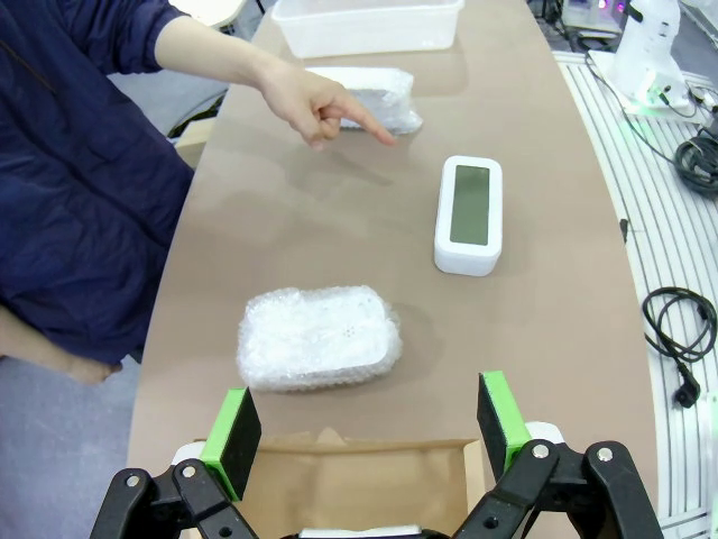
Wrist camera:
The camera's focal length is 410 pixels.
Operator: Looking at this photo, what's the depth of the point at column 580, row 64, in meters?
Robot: 0.793 m or so.
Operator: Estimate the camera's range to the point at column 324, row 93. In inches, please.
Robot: That's 16.1 in.
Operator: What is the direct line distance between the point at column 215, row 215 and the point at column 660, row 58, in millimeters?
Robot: I'd say 916 mm.
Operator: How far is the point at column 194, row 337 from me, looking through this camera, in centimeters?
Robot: Around 45.7 cm.
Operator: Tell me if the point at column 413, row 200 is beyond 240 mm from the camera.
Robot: Yes
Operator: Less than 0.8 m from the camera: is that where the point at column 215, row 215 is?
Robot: Yes
